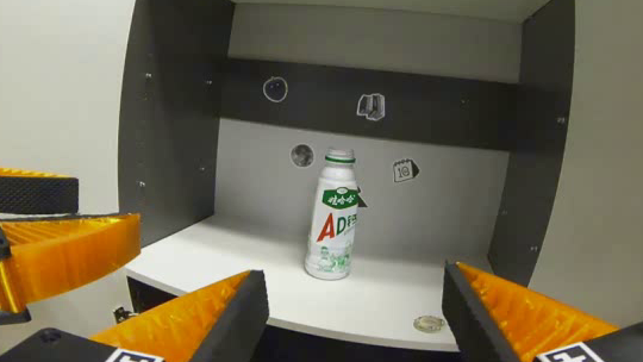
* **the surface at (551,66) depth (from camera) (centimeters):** 35.6
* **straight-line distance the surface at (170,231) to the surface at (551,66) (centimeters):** 59.7
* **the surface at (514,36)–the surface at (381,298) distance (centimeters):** 47.2
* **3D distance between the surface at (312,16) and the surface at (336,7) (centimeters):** 4.2
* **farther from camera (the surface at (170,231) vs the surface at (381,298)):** surface at (170,231)
